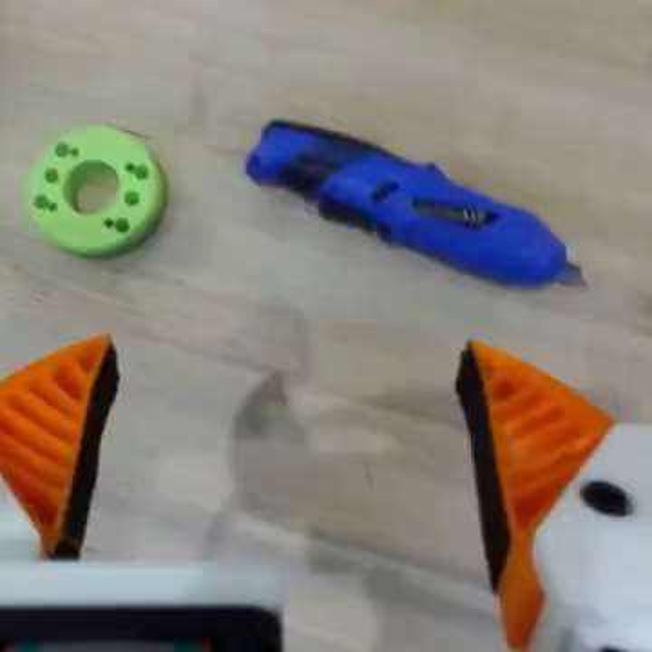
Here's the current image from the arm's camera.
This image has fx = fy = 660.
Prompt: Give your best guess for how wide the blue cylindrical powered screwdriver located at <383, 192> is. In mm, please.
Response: 53 mm

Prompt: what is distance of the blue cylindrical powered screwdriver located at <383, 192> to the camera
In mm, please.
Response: 403 mm

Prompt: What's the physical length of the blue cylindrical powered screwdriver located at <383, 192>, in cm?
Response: 21.8 cm

